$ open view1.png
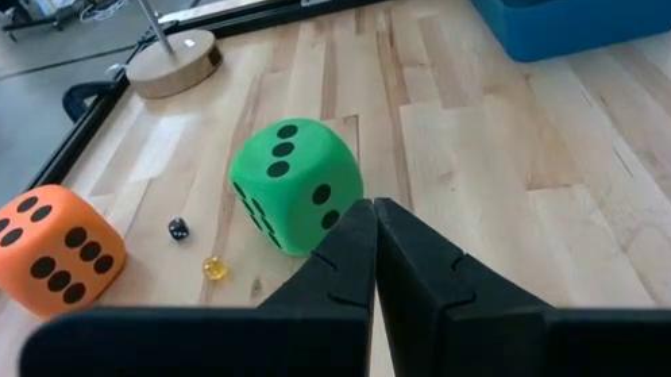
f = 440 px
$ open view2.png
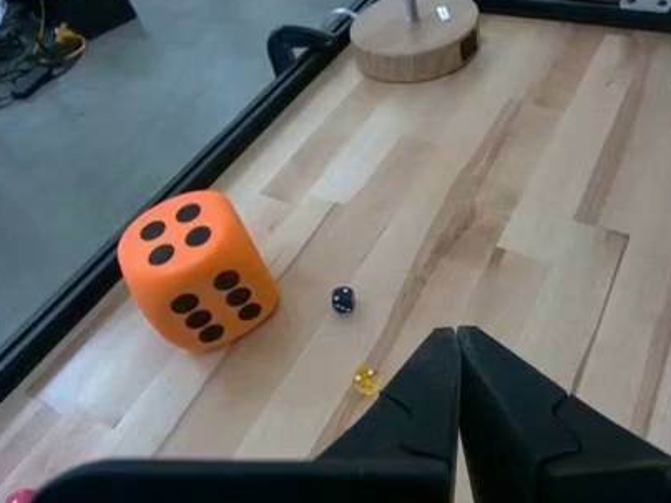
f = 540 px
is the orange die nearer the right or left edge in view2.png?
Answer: Left.
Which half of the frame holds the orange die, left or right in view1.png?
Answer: Left.
